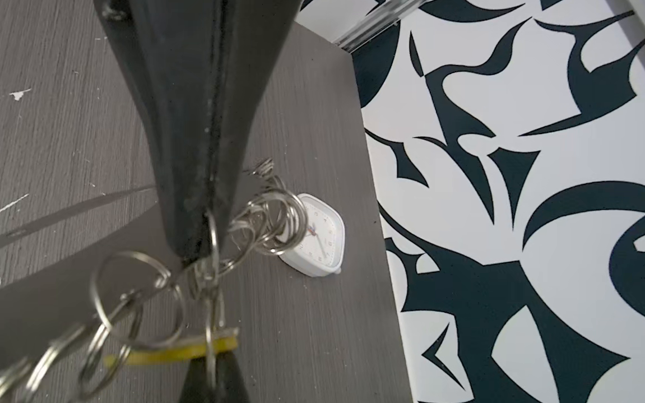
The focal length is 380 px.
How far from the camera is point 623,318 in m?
0.58

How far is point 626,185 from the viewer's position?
0.60 meters

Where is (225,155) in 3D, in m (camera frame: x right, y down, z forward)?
(-0.022, -0.010, 0.082)

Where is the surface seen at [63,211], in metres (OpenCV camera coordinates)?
(-0.242, 0.012, 0.308)

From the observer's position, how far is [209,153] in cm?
8.0

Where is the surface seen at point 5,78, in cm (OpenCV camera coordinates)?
(-30.8, -11.1, 29.3)

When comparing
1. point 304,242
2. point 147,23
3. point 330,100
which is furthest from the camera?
point 330,100

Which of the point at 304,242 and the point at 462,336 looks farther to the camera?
the point at 462,336

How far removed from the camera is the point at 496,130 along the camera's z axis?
0.70 m

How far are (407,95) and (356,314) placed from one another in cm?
41.4

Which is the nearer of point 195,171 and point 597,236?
point 195,171

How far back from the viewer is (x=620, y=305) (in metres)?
0.59

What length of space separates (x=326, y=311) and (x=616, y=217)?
0.38 m

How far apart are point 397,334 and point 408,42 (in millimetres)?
521

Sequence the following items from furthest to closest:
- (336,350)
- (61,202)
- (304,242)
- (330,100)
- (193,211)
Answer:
(330,100) > (336,350) > (304,242) > (61,202) > (193,211)

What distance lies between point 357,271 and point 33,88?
0.52 metres

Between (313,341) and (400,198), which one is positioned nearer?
(313,341)

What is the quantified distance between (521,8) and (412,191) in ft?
1.07

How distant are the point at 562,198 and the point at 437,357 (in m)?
0.28

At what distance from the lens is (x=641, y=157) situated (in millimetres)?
591

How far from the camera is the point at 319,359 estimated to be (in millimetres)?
534

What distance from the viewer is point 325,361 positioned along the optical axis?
543mm

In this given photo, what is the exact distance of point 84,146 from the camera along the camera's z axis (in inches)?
13.48
